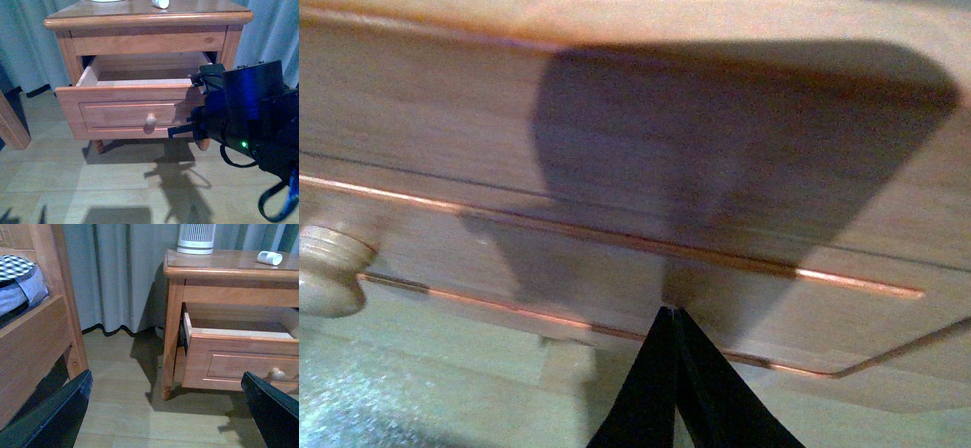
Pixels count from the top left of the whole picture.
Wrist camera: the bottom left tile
the medicine bottle at pixel column 270, row 257 maximum length	6.1 centimetres
the medicine bottle at pixel column 270, row 257 width estimate	3.3 centimetres
depth of the medicine bottle at pixel column 270, row 257	45.7 centimetres
